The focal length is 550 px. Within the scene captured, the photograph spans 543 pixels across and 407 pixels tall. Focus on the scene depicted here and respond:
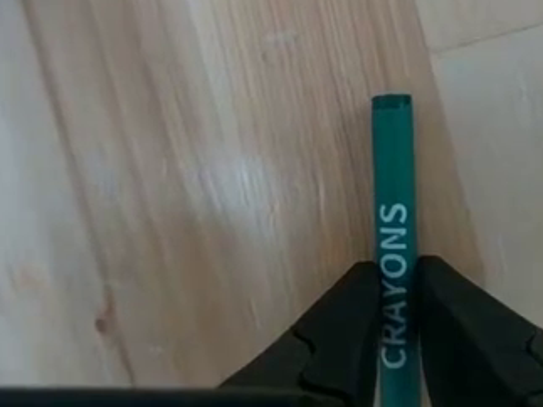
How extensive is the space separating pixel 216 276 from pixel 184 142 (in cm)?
2.5

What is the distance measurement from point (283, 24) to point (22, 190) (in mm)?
55

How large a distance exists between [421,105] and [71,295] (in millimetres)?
72

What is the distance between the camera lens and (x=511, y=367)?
0.06 metres

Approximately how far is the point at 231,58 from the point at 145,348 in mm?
55

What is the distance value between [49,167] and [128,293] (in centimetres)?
2.6

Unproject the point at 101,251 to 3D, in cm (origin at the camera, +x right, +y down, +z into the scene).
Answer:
(-3.0, 0.9, 10.4)

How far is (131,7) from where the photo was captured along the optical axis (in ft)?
0.32

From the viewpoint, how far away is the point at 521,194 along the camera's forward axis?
90 mm

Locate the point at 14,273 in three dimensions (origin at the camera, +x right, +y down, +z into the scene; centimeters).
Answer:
(-4.6, 1.3, 10.7)

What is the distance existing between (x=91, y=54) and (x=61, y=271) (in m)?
0.04

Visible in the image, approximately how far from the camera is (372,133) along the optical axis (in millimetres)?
90

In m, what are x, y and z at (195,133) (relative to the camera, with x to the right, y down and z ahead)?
(-0.013, -0.012, 0.098)

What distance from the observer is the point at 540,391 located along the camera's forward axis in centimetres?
5.6

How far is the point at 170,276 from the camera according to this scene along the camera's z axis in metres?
0.10

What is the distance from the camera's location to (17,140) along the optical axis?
0.10 metres

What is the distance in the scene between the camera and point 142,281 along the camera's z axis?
4.07 inches

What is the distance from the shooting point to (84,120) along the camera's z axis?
0.330 feet
